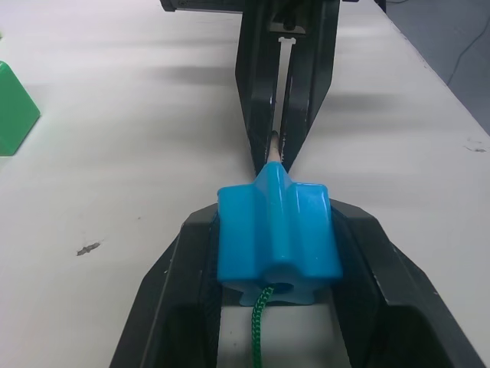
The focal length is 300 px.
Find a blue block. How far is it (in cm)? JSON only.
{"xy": [277, 233], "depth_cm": 7.2}
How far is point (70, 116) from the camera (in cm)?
15.2
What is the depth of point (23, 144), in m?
0.140
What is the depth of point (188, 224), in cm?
7.6
